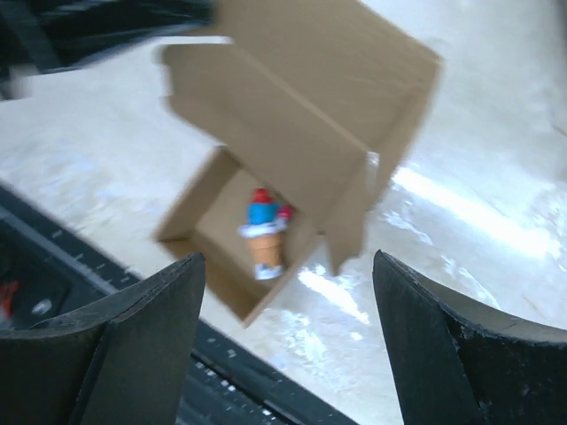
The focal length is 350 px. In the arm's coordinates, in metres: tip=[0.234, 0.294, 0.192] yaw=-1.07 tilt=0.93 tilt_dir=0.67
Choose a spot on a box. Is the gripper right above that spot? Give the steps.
Box: pixel (314, 101)
Where the gripper would land: (332, 244)
Error right in the image ≈ 0.007 m, after correcting for the viewing angle (in raw pixels, the point is left of the landing spot)
Error up in the image ≈ 0.079 m
Image right, in the arm's axes = (cos(yaw), sin(yaw)) = (cos(-1.07), sin(-1.07)) = (0.480, -0.877)
Image up, in the arm's axes = (-sin(yaw), cos(yaw)) = (0.877, 0.480)
Move = error right · image right + error up · image up = 0.007 · (0.480, -0.877) + 0.079 · (0.877, 0.480) = (0.073, 0.032) m
New position = tip + move = (0.234, 0.294) + (0.073, 0.032) = (0.307, 0.326) m
Length of the move = √(0.073² + 0.032²) = 0.080 m
Lined up (within 0.02 m)? 0.080 ≥ 0.02, so no
